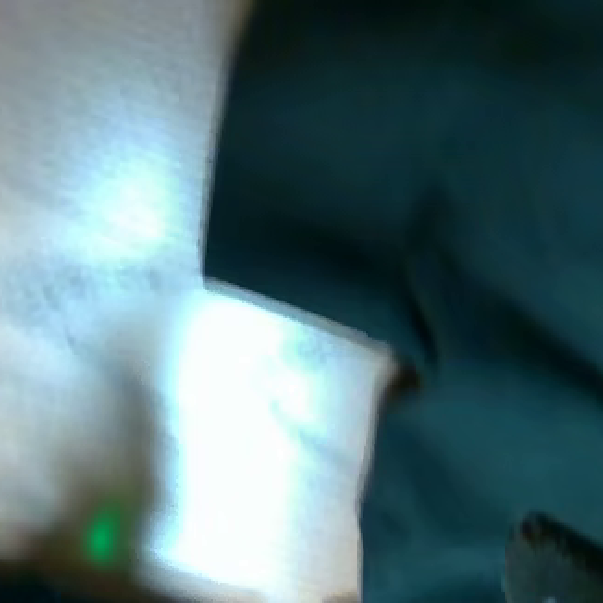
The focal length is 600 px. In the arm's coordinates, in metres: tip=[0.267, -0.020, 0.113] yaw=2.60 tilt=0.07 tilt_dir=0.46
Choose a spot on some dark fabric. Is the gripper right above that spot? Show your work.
Dark fabric: pixel (524, 172)
Spot straight below the gripper: (256, 245)
Error right in the image ≈ 0.085 m
Error up in the image ≈ 0.027 m
Image right, in the arm's axes = (cos(yaw), sin(yaw)) = (cos(2.60), sin(2.60)) = (-0.857, 0.516)
Image up, in the arm's axes = (-sin(yaw), cos(yaw)) = (-0.516, -0.857)
Move = error right × image right + error up × image up = 0.085 × (-0.857, 0.516) + 0.027 × (-0.516, -0.857) = (-0.087, 0.021) m
Target = tip + move = (0.267, -0.020) + (-0.087, 0.021) = (0.180, 0.001) m
Distance to move = √((-0.087)² + 0.021²) = 0.089 m
Lined up (within 0.02 m)? 0.089 ≥ 0.02, so no
